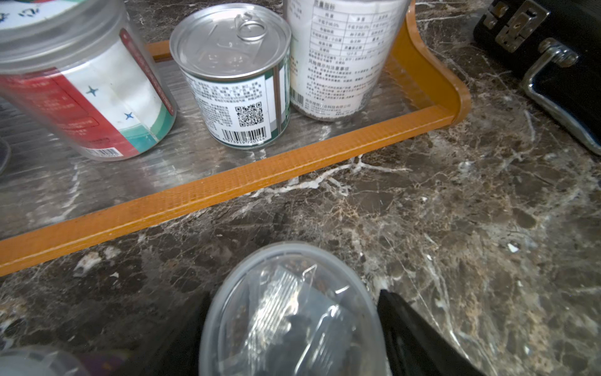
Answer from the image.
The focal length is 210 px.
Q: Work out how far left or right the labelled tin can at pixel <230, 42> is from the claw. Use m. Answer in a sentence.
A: Lining my fingers up with the labelled tin can at pixel <230, 42> takes a sideways move of 0.041 m to the left.
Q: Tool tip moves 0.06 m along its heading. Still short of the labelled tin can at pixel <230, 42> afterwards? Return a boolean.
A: True
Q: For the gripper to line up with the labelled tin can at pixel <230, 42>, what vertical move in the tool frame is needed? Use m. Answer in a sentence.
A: In gripper coordinates, the vertical delta from the gripper's pointing axis to the labelled tin can at pixel <230, 42> is 0.102 m up.
